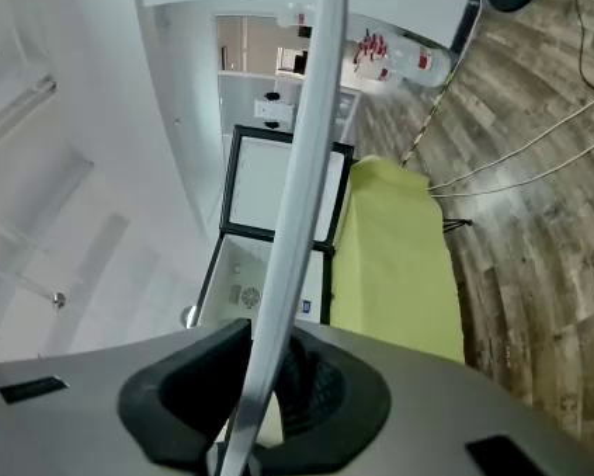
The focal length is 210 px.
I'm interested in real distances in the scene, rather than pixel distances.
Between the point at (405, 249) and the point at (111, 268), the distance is 3.8 metres.
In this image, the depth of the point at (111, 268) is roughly 2.6 metres.
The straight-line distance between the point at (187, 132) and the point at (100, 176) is 1.5 metres.
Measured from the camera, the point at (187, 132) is 2.8 metres away.
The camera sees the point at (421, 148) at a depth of 1.5 metres.
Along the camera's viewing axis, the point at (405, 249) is 0.7 metres out.
